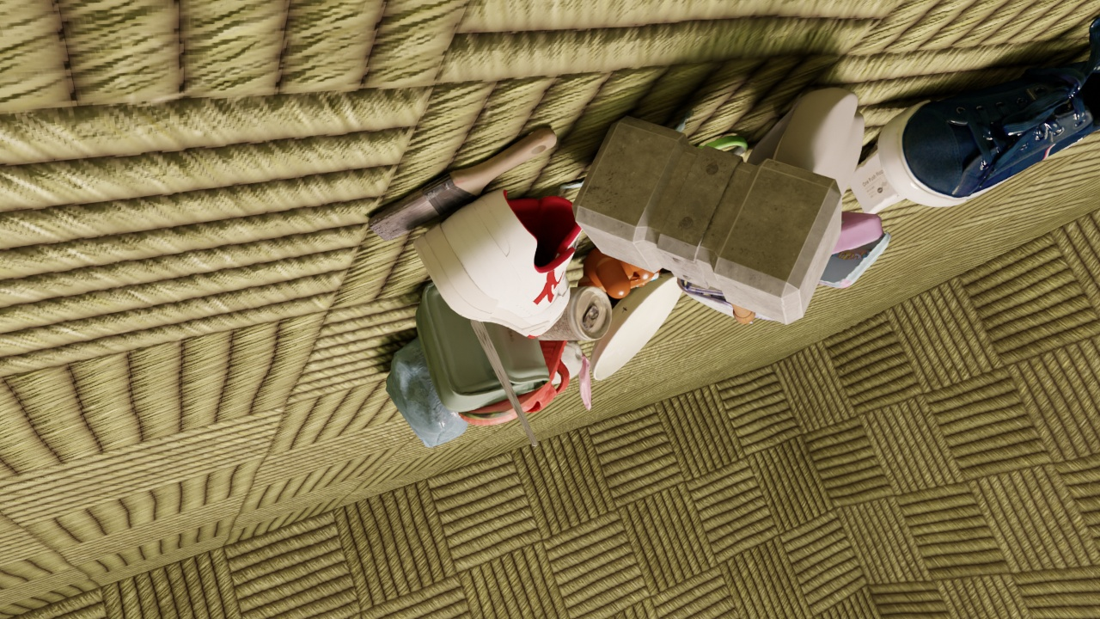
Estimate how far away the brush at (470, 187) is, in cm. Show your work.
Edges: (375, 233), (554, 133)
True size across the view ≈ 14.2 cm
Apparent size = sqrt((554 - 375)^2 + (233 - 133)^2) = 205 px
Focal length ≈ 790 px
Distance = focal length * true size / apparent size = 790 * 14.2 / 205 = 54.7 cm
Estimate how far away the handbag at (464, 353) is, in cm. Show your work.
Edges: (432, 283), (471, 410)
True size across the view ≈ 12.7 cm
Apparent size = sqrt((471 - 432)^2 + (410 - 283)^2) = 133 px
Distance = focal length * true size / apparent size = 790 * 12.7 / 133 = 75.4 cm
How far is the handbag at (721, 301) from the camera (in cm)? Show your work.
Edges: (682, 279), (764, 320)
True size across the view ≈ 12.3 cm
Apparent size = sqrt((764 - 682)^2 + (320 - 279)^2) = 92 px
Distance = focal length * true size / apparent size = 790 * 12.3 / 92 = 105.6 cm
